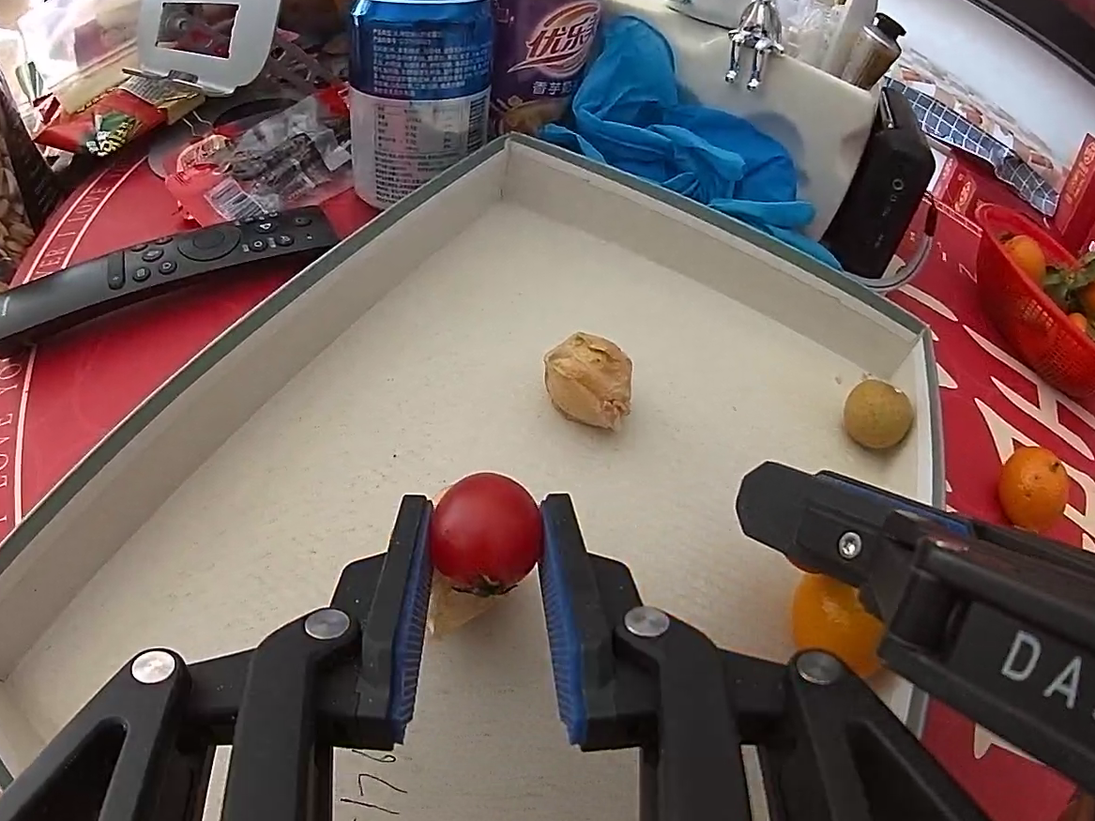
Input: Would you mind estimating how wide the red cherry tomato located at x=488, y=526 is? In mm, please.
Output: Looks like 22 mm.
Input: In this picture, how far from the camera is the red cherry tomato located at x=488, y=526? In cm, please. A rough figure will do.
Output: That's 11 cm.
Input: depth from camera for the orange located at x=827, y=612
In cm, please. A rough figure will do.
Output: Somewhere near 12 cm.
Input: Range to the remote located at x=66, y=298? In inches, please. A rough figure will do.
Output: That's 7 in.
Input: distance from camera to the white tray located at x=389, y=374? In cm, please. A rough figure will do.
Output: About 19 cm.
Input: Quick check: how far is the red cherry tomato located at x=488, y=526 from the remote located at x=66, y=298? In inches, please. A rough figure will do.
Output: About 8 in.
